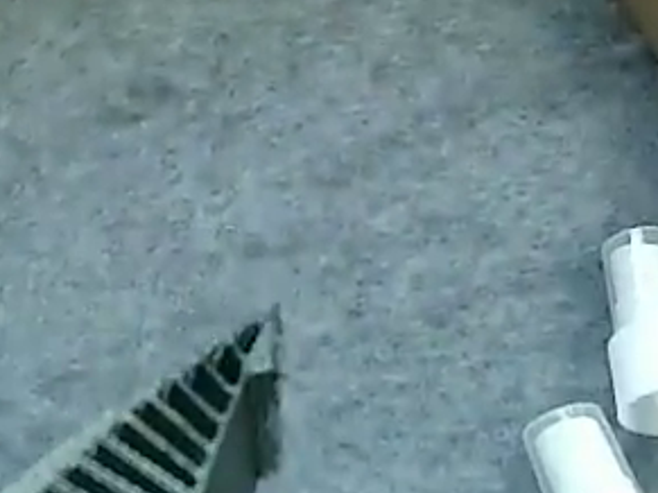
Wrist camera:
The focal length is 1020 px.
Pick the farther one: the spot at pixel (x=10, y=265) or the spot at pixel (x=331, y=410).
The spot at pixel (x=10, y=265).

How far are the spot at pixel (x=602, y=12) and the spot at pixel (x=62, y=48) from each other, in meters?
That's roughly 0.166 meters.

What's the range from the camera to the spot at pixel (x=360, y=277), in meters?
Depth: 0.254 meters.

